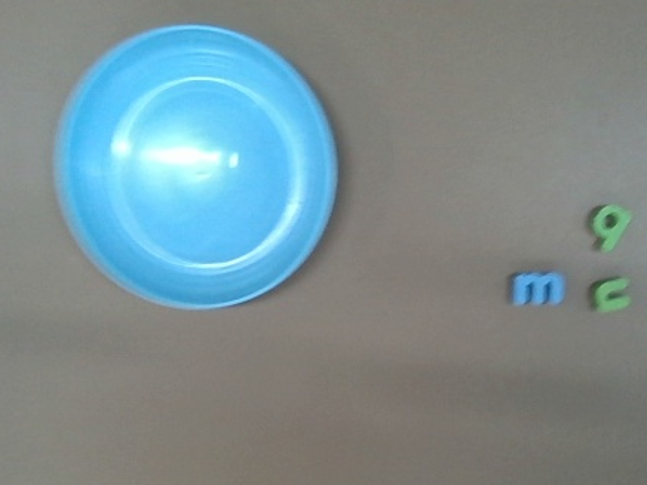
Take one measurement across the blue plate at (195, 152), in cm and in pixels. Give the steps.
True span ≈ 19.8 cm
Edge pixels: (195, 25), (195, 307)
Span in pixels = 307 - 25 = 282 px
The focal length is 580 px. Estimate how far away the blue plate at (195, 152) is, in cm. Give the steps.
Distance = focal length · true span / span in pixels = 580 · 19.8 / 282 = 40.7 cm
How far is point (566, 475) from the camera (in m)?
0.48
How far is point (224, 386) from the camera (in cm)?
47.0
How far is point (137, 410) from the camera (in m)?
0.47
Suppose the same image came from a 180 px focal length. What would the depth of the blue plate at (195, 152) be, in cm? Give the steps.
Distance = focal length · true span / span in pixels = 180 · 19.8 / 282 = 12.6 cm
